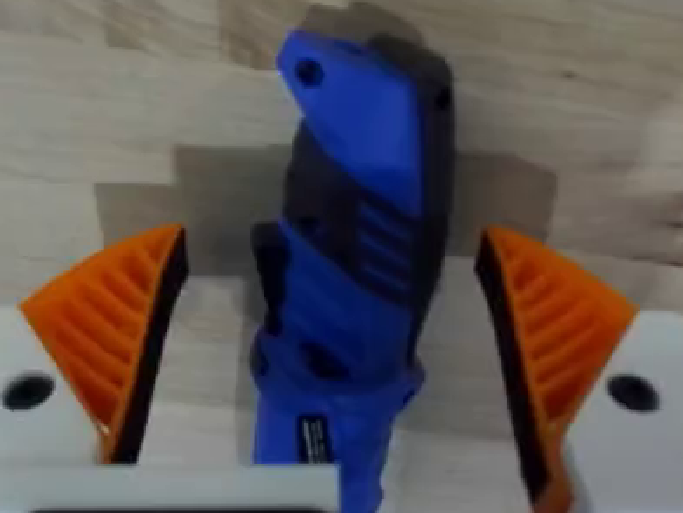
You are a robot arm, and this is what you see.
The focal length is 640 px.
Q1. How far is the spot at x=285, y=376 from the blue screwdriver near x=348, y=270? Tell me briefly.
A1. Just about 41 mm.

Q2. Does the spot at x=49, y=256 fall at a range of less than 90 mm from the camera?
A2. No.

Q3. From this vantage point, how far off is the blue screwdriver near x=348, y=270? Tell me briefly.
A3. Around 177 mm.

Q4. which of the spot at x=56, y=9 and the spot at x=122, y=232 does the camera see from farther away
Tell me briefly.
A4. My answer is the spot at x=122, y=232.

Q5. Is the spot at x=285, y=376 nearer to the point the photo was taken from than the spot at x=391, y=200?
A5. No.

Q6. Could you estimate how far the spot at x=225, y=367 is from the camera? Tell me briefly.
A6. Looks like 241 mm.

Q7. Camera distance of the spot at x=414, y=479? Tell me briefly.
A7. 273 mm from the camera.

